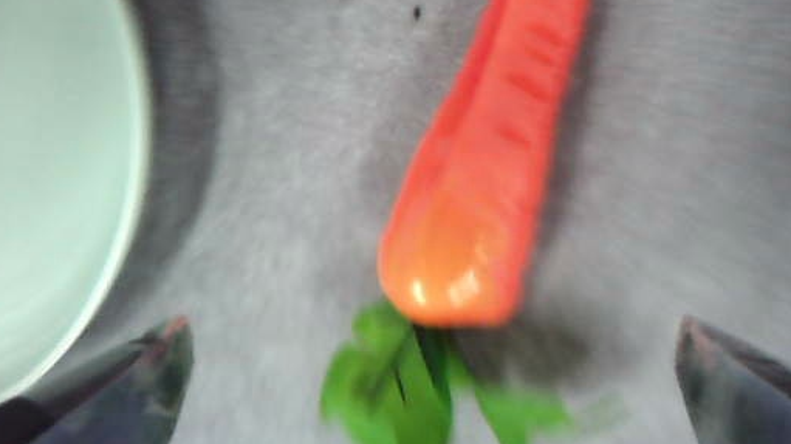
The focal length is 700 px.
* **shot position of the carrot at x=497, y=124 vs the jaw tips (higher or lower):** Higher.
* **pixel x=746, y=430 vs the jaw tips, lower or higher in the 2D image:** Lower.
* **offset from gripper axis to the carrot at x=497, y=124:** 16 millimeters to the right, then 23 millimeters up.
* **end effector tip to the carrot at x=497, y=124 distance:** 74 millimeters.
